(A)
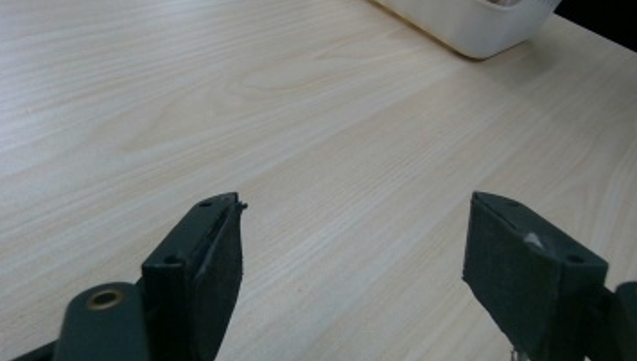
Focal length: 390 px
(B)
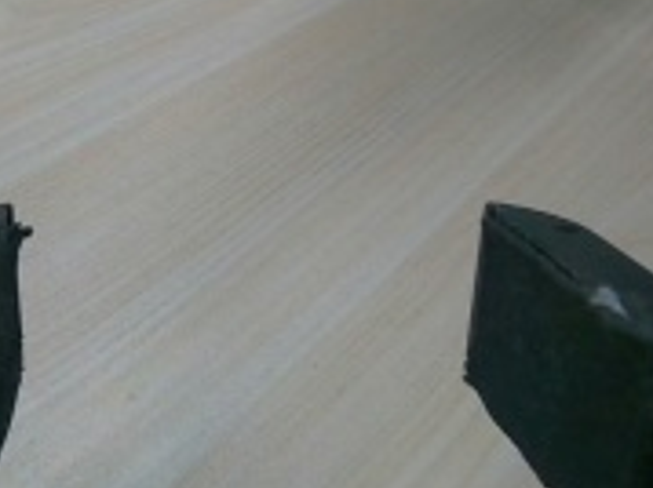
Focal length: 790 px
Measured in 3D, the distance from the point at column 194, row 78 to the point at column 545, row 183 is eleven centimetres.
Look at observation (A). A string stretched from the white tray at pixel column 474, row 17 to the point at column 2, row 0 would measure thirty-four centimetres.
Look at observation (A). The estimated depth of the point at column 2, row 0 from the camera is twenty-seven centimetres.
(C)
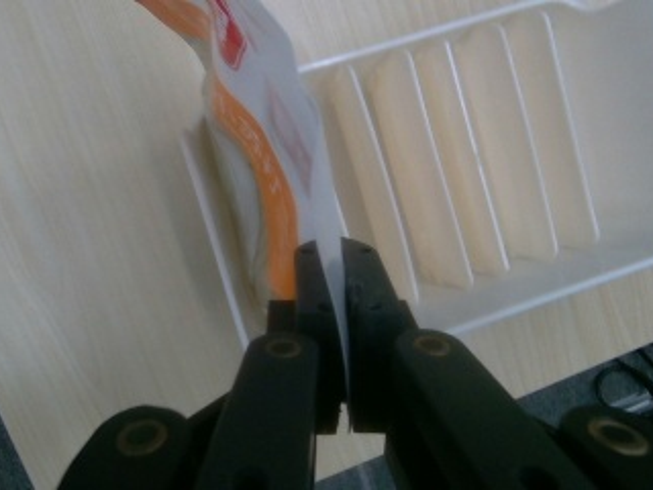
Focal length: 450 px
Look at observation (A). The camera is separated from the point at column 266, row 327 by fifteen centimetres.
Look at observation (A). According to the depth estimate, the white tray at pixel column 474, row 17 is thirty-one centimetres from the camera.
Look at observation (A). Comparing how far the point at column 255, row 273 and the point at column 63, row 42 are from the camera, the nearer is the point at column 255, row 273.
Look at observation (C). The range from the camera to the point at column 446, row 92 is twenty-four centimetres.
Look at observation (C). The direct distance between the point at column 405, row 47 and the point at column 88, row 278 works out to twenty-two centimetres.
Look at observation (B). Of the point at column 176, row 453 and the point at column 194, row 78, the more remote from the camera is the point at column 194, row 78.
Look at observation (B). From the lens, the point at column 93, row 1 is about twenty-four centimetres away.
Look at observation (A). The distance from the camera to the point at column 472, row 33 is thirty-two centimetres.
